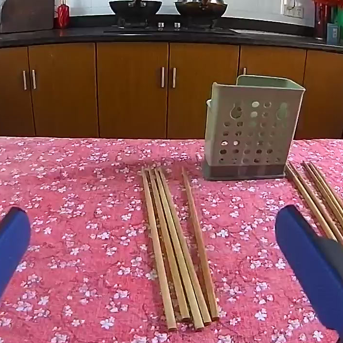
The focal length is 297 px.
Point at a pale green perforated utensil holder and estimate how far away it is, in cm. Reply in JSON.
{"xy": [250, 130], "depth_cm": 39.3}
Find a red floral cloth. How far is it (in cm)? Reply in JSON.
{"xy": [69, 199], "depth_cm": 36.3}
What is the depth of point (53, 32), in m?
1.653
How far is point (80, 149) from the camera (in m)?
0.503
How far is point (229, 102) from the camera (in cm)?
37.4
